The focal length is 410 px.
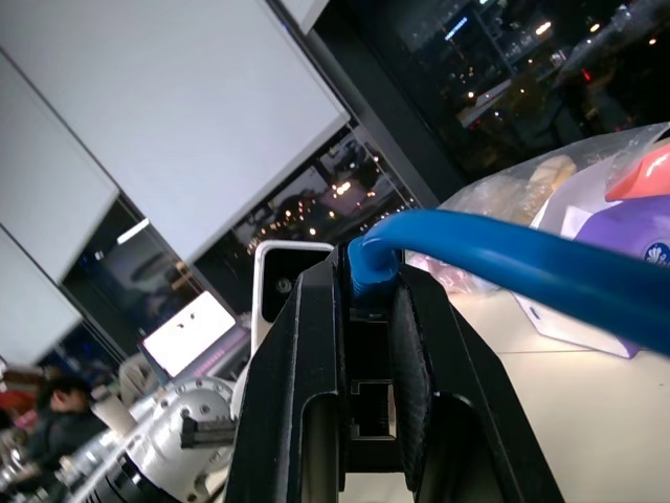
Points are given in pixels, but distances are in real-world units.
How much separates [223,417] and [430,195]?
967mm

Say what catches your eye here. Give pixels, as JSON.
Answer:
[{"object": "blue Ethernet cable", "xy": [501, 252]}, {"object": "white wall panel", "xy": [157, 106]}]

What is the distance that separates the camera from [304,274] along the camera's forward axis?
0.08 meters

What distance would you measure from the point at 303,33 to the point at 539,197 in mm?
788

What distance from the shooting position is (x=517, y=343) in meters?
0.40

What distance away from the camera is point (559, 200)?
339 mm

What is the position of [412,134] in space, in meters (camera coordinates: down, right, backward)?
(-0.319, 0.228, -1.137)

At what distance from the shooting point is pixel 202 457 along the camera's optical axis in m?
0.25

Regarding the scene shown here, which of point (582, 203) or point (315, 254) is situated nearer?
point (315, 254)

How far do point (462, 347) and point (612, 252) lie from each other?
0.03m

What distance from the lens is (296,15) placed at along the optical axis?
1002mm

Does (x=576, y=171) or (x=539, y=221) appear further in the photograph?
(x=576, y=171)

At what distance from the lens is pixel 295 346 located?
65 mm

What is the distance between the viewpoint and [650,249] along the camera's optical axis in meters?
0.30

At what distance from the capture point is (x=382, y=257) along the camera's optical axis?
7.6 cm

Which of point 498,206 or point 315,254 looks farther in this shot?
point 498,206

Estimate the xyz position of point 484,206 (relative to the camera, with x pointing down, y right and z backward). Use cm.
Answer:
(-5.9, 20.9, -56.0)

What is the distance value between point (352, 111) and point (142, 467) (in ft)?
3.37
